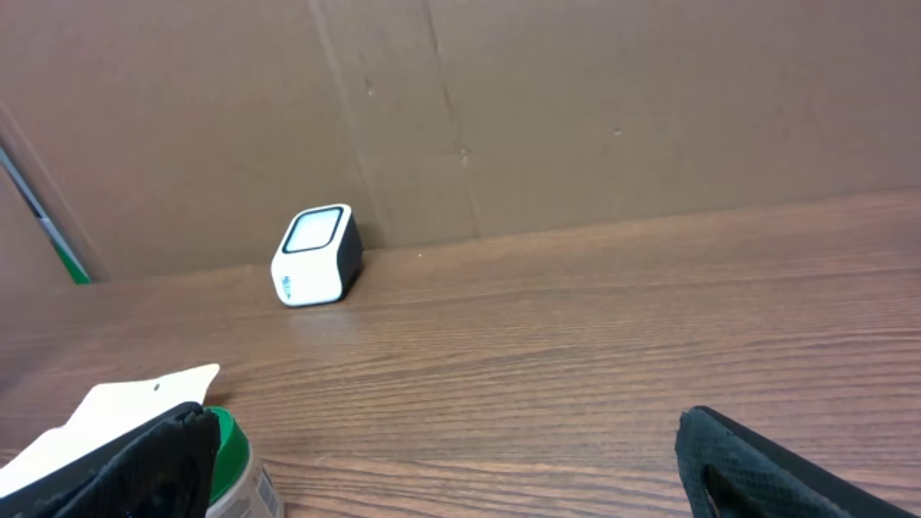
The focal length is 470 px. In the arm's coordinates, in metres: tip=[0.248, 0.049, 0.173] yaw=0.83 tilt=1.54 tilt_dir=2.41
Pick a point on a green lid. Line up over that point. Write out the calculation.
Green lid: at (232, 459)
Spot straight below the gripper: below the image
Gap right in the image ≈ -0.156 m
Gap up in the image ≈ 0.115 m
Image right, in the arm's axes = (cos(yaw), sin(yaw)) = (cos(0.83), sin(0.83)) = (0.675, 0.738)
Image up, in the arm's axes = (-sin(yaw), cos(yaw)) = (-0.738, 0.675)
Move = gap right × image right + gap up × image up = -0.156 × (0.675, 0.738) + 0.115 × (-0.738, 0.675) = (-0.190, -0.038) m
New position = tip + move = (0.248, 0.049) + (-0.190, -0.038) = (0.058, 0.011) m
Distance to move = √((-0.190)² + (-0.038)²) = 0.194 m
Lined up before the move (within 0.02 m)? 0.194 ≥ 0.02, so no
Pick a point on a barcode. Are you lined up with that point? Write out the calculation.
Barcode: at (266, 494)
Spot straight below the gripper: below the image
Gap right in the image ≈ -0.157 m
Gap up in the image ≈ 0.123 m
Image right, in the arm's axes = (cos(yaw), sin(yaw)) = (cos(0.83), sin(0.83)) = (0.675, 0.738)
Image up, in the arm's axes = (-sin(yaw), cos(yaw)) = (-0.738, 0.675)
Move = gap right × image right + gap up × image up = -0.157 × (0.675, 0.738) + 0.123 × (-0.738, 0.675) = (-0.197, -0.033) m
New position = tip + move = (0.248, 0.049) + (-0.197, -0.033) = (0.051, 0.016) m
Distance to move = √((-0.197)² + (-0.033)²) = 0.200 m
Lined up (within 0.02 m)? 0.200 ≥ 0.02, so no
